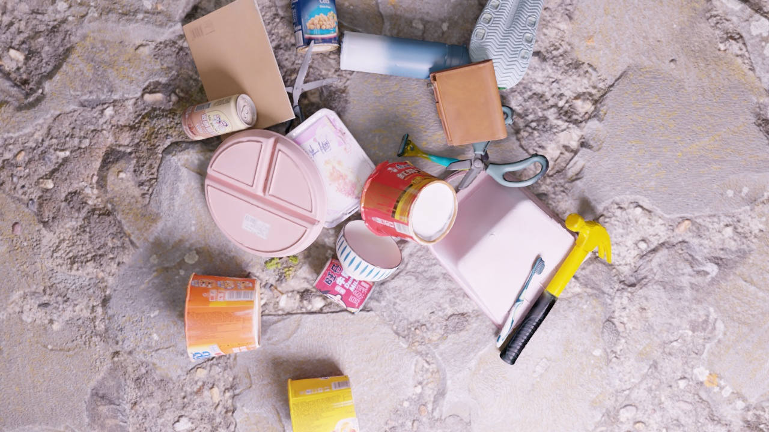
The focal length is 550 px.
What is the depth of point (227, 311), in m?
0.892
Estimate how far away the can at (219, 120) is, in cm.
92.6
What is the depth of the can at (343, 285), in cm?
97.7
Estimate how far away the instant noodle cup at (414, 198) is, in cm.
91.0
